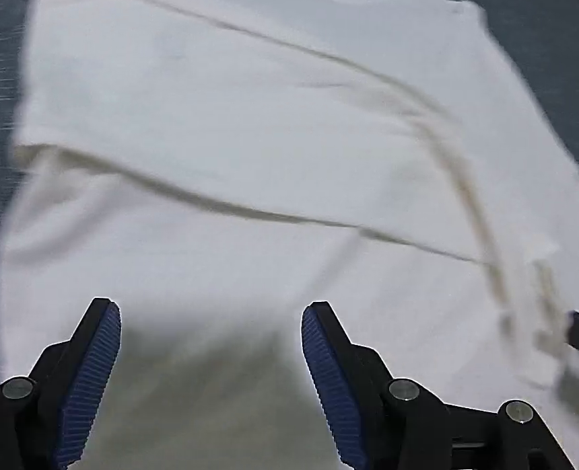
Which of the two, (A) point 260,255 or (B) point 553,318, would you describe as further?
(B) point 553,318

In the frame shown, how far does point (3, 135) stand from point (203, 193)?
0.101m

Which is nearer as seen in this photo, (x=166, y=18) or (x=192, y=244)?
(x=192, y=244)

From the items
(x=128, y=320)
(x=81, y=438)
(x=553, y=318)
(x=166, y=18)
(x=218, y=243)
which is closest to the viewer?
(x=81, y=438)

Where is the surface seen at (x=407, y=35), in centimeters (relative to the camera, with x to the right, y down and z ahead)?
(10.6, -16.2, 31.0)

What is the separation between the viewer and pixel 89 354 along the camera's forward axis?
0.087 metres

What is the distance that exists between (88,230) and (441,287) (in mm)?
178

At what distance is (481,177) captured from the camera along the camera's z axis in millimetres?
263

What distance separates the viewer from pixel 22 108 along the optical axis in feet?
0.498

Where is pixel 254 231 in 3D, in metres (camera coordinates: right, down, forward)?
(-0.015, -0.001, 0.181)

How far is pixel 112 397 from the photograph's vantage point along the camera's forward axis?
13.7cm

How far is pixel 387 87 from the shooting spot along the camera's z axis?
0.260 meters

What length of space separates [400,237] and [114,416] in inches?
6.23

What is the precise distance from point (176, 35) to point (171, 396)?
0.604 ft

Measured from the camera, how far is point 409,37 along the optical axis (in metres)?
0.308

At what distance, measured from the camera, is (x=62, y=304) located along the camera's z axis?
0.140 m

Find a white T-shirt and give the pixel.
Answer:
(275, 115)

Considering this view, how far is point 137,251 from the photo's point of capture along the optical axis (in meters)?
0.159
